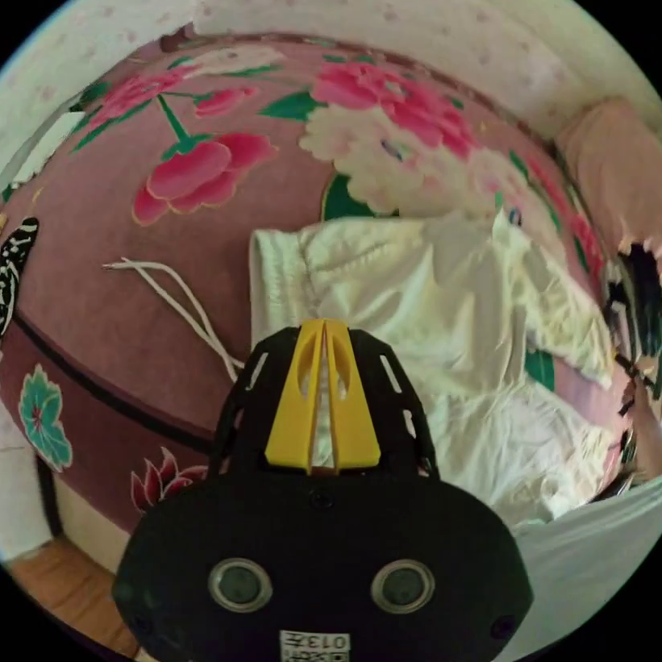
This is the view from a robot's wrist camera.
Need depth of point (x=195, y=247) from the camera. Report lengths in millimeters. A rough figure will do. 227 mm
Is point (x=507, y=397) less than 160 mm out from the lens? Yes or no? no
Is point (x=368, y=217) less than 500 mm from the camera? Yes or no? yes
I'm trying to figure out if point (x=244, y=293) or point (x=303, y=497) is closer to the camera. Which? point (x=303, y=497)
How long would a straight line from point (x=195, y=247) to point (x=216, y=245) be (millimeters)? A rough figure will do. 27 mm
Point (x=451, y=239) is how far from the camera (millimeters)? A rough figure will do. 266 mm
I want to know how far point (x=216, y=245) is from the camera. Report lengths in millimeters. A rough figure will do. 232 mm
